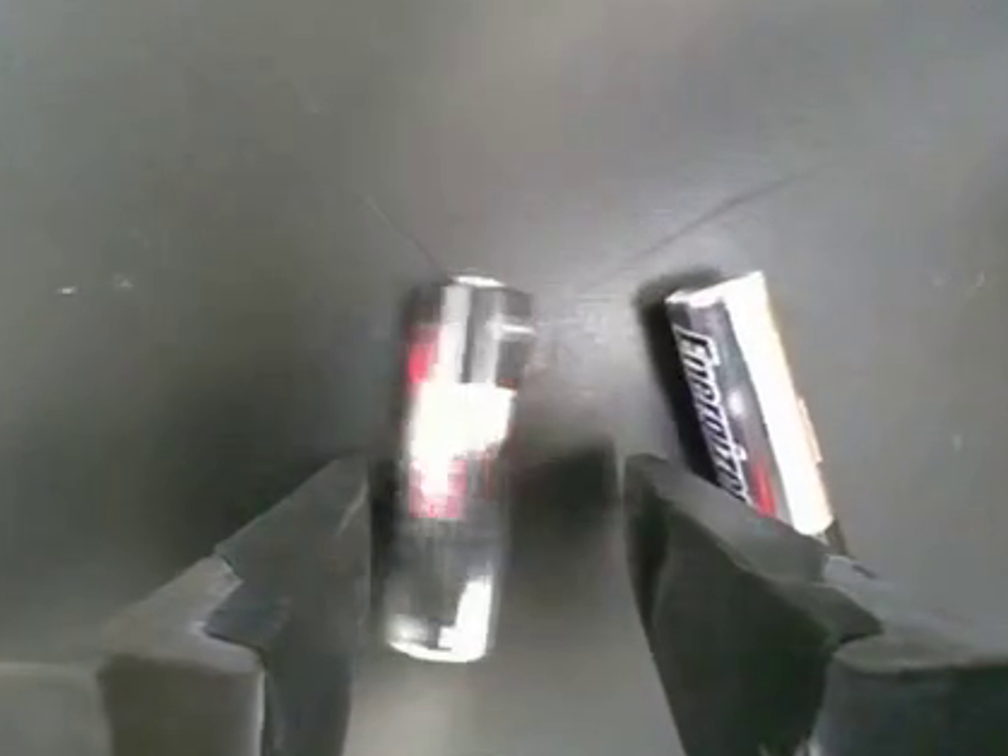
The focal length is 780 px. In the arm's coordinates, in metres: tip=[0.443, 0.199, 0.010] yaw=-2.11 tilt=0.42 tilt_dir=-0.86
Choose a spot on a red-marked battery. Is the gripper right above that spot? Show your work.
Red-marked battery: pixel (446, 463)
Where the gripper would land: (478, 484)
Gap right in the picture ≈ -0.006 m
Gap up in the picture ≈ 0.004 m
Picture right, in the arm's axes = (cos(yaw), sin(yaw)) = (cos(-2.11), sin(-2.11)) = (-0.513, -0.858)
Picture up, in the arm's axes = (-sin(yaw), cos(yaw)) = (0.858, -0.513)
Move = gap right × picture right + gap up × picture up = -0.006 × (-0.513, -0.858) + 0.004 × (0.858, -0.513) = (0.007, 0.003) m
New position = tip + move = (0.443, 0.199) + (0.007, 0.003) = (0.450, 0.202) m
Distance to move = √(0.007² + 0.003²) = 0.008 m
Lined up (within 0.02 m)? 0.008 < 0.02, so yes
